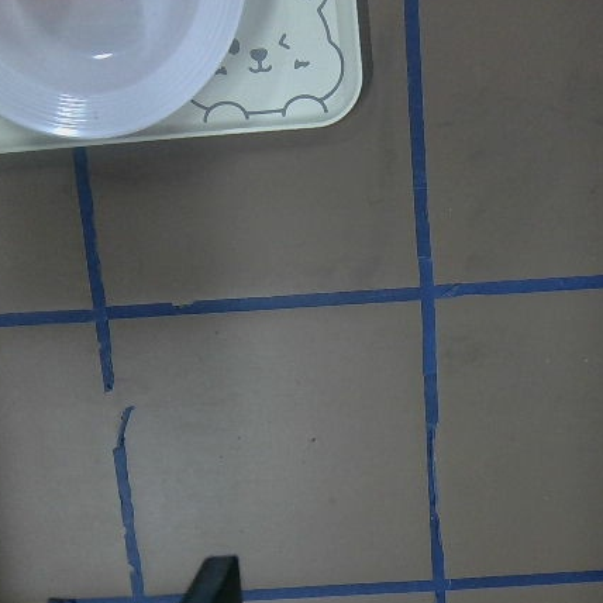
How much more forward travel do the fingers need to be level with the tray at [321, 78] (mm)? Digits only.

319

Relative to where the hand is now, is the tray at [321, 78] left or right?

left

